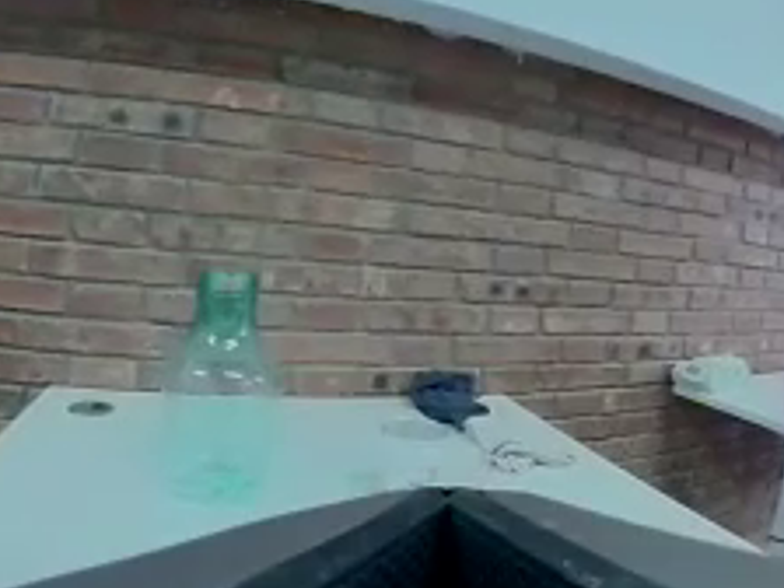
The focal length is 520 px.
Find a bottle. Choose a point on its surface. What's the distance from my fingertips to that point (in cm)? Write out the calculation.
Where the fingertips would meet: pixel (471, 482), depth ≈ 11.0 cm
Bottle: pixel (218, 379), depth ≈ 48.2 cm
Ahead = object depth - fingertip depth = 48.2 - 11.0 = 37.2 cm
Right of the fingertips ≈ -21.8 cm
Down from the fingertips ≈ 8.3 cm
Total distance = √(ahead² + right² + down²) = √(37.2² + (-21.8)² + 8.3²) = 43.9 cm
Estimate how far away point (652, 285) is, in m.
1.097
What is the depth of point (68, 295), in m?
0.703
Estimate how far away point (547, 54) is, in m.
0.915
